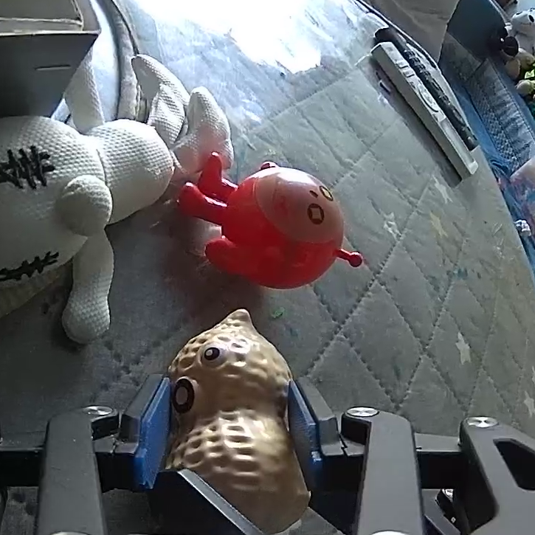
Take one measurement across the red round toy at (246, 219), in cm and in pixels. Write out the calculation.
True size ~ 6.8 cm
Opposite edges: (178, 201), (341, 244)
Size in the image = sqrt((341 - 178)**2 + (244 - 201)**2) = 169 px
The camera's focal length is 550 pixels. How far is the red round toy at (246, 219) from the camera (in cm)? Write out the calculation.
Distance from the camera = focal length * true size / size in the image = 550 * 6.8 / 169 = 22.1 cm
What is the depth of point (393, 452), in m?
0.090
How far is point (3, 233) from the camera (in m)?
0.135
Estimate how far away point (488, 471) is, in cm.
7.6
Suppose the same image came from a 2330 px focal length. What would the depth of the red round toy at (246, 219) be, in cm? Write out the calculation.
Distance from the camera = focal length * true size / size in the image = 2330 * 6.8 / 169 = 93.8 cm
